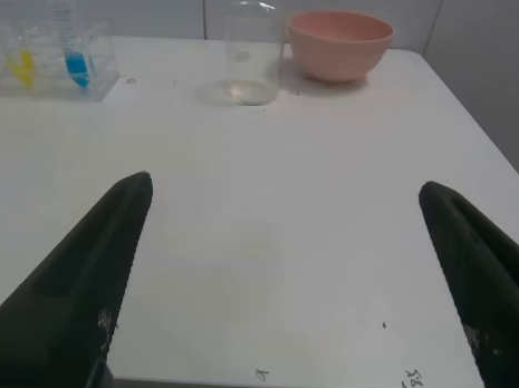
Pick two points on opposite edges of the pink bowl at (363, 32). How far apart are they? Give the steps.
Actual size ≈ 12.6 cm
Edges: (291, 46), (387, 46)
Size in the image = 387 - 291 = 96 px
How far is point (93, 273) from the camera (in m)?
0.08
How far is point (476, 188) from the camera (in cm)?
35.4
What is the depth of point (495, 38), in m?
0.62
